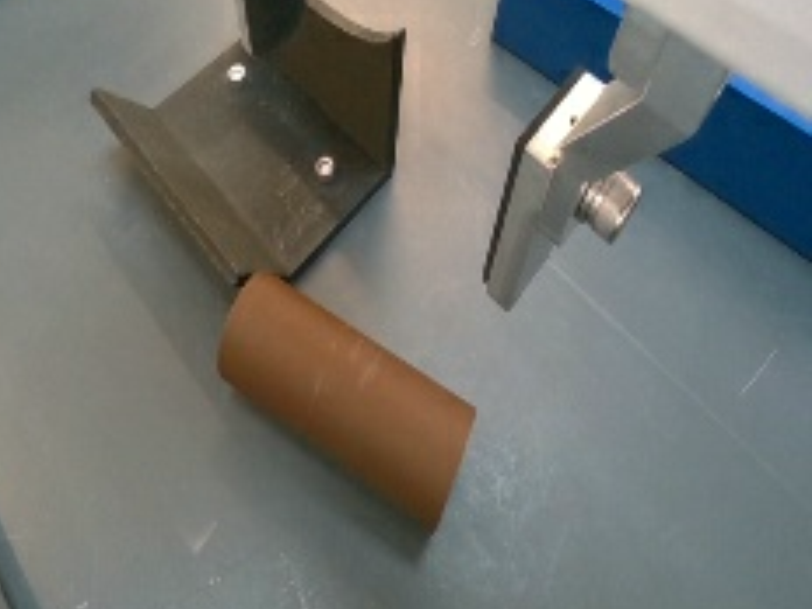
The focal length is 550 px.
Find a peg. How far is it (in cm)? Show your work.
Pixel: (344, 411)
Endpoints: (232, 313), (457, 473)
Size in the image = sqrt((457 - 232)^2 + (473 - 313)^2) = 276 px
True size: about 9.9 cm
Distance from the camera = focal length * true size / size in the image = 550 * 9.9 / 276 = 19.7 cm
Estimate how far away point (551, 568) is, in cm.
21.8
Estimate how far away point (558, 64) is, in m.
0.33
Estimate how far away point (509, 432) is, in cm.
24.2
